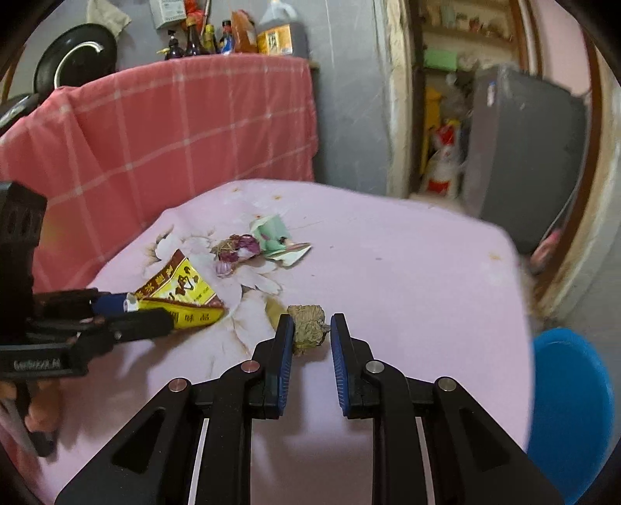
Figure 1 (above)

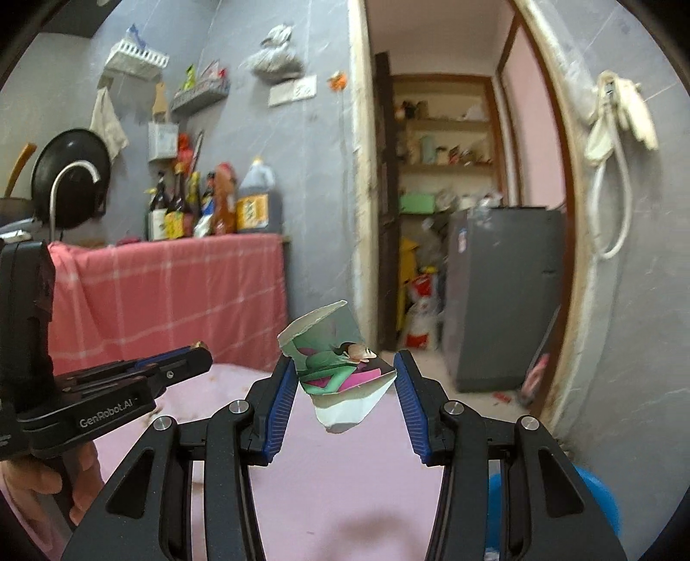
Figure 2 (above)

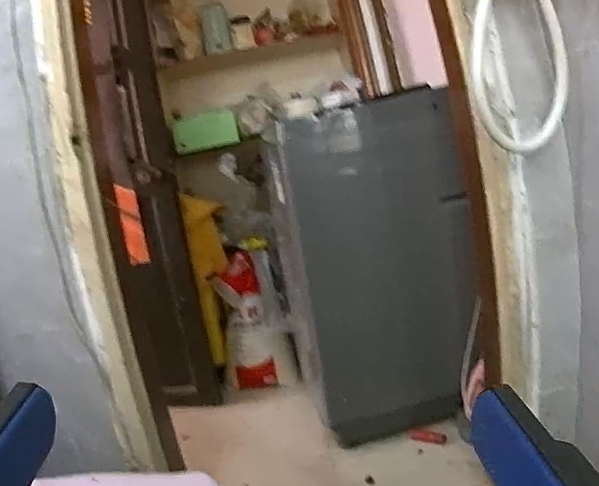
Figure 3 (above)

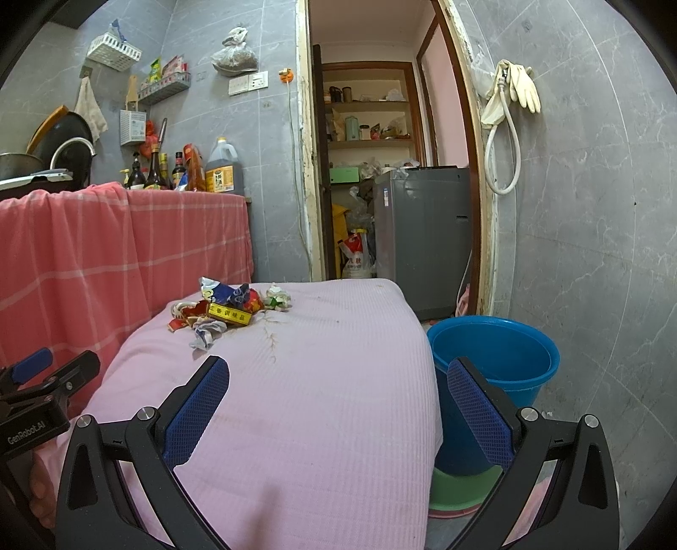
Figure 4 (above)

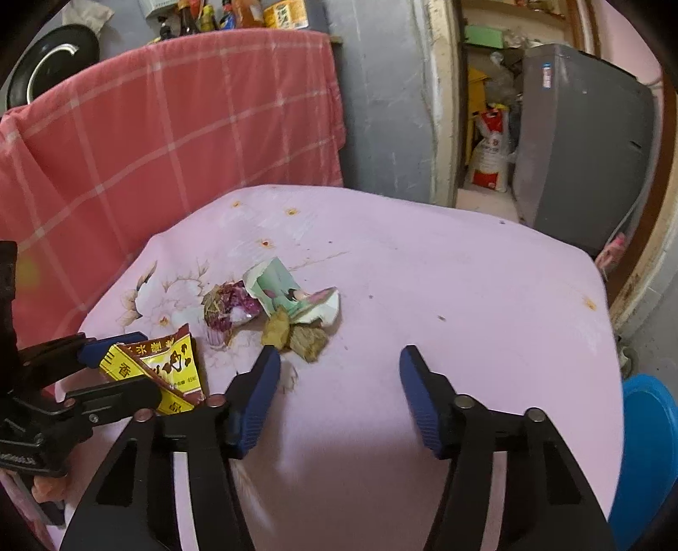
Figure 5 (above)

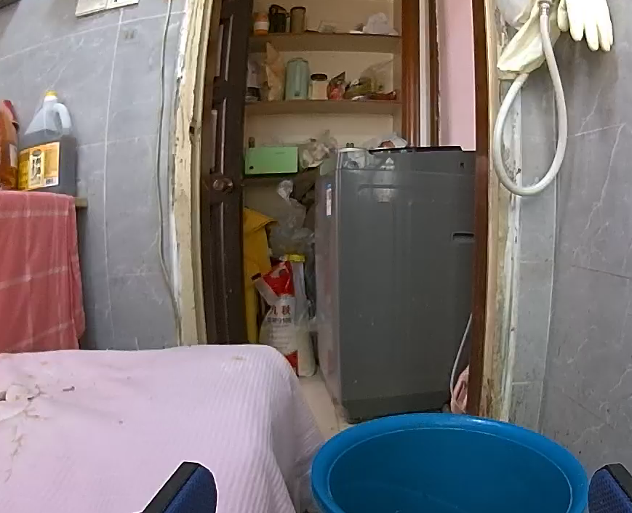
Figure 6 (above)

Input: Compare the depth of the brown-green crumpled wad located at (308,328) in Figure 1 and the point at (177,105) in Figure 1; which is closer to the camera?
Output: The brown-green crumpled wad located at (308,328) in Figure 1
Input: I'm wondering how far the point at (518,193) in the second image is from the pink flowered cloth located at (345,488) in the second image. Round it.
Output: 75 in
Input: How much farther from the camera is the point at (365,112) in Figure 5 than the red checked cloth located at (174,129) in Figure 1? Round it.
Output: 10 in
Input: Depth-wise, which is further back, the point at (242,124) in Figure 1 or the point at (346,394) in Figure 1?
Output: The point at (242,124) in Figure 1
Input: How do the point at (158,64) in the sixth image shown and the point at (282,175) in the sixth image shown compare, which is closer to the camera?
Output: The point at (158,64) in the sixth image shown
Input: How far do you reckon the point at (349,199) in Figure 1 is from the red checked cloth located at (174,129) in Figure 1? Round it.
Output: 11 in
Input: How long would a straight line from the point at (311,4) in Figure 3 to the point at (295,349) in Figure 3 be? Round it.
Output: 56 in
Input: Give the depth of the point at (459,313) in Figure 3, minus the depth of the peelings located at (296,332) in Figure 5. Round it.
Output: 42 in
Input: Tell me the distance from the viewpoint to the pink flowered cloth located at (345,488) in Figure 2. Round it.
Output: 8 in
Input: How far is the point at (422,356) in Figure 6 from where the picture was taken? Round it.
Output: 53 in
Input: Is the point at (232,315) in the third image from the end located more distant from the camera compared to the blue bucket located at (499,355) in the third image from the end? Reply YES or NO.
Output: NO
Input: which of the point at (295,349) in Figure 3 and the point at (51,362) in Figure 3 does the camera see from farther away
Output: The point at (295,349) in Figure 3
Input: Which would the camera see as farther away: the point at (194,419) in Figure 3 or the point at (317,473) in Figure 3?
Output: The point at (194,419) in Figure 3
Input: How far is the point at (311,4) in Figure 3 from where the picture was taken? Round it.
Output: 79 in
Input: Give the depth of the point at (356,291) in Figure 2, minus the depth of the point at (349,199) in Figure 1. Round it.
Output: 19 in
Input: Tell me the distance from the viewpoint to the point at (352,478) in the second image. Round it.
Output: 8 in
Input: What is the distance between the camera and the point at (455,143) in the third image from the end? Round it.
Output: 55 in
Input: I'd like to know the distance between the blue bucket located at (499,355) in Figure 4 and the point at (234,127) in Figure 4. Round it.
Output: 45 in
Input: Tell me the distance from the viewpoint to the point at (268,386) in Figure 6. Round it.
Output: 16 in
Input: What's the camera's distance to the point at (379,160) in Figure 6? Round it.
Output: 51 in
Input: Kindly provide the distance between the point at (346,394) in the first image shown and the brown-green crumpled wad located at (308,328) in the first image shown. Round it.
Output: 2 in
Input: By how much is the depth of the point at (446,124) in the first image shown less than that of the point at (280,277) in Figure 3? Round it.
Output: 24 in
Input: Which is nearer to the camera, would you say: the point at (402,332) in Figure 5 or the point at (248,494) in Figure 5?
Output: The point at (248,494) in Figure 5
